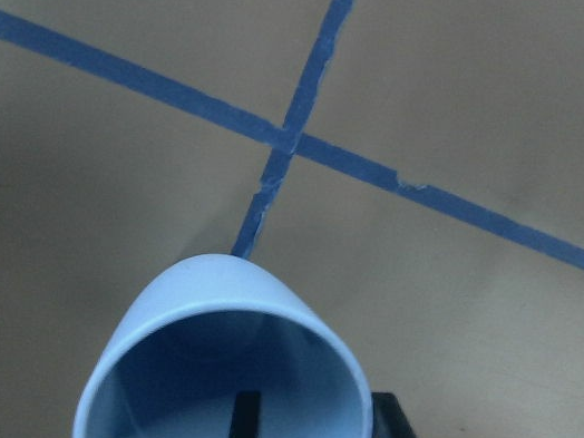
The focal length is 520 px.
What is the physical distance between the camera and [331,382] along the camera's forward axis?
0.166 metres

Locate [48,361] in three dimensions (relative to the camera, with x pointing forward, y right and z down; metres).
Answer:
(0.223, -0.108, 0.063)

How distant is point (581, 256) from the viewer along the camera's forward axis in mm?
272

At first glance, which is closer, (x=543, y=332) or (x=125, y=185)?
(x=125, y=185)

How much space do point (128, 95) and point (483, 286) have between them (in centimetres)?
19.0

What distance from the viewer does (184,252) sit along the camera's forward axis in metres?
0.227

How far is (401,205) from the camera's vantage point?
0.801ft

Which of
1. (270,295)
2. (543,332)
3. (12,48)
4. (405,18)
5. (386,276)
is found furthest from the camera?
(543,332)

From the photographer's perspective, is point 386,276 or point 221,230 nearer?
point 221,230

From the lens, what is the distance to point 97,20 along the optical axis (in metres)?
0.201

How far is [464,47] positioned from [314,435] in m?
0.176

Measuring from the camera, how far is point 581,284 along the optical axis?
27.5cm

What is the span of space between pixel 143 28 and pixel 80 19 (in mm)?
23

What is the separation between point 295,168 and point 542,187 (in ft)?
0.408

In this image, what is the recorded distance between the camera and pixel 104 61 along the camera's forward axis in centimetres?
20.4

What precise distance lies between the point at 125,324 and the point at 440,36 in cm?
18.0

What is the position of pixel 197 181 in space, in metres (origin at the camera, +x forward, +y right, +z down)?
(0.222, -0.040, -0.016)

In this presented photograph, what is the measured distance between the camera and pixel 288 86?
222 mm

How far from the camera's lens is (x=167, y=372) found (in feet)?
0.704

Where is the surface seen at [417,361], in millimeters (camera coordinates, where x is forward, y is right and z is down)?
(263, 64, 73)

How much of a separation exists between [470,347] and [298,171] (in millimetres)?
131

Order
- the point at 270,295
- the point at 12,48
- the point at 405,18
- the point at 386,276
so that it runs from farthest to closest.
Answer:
the point at 386,276
the point at 405,18
the point at 12,48
the point at 270,295
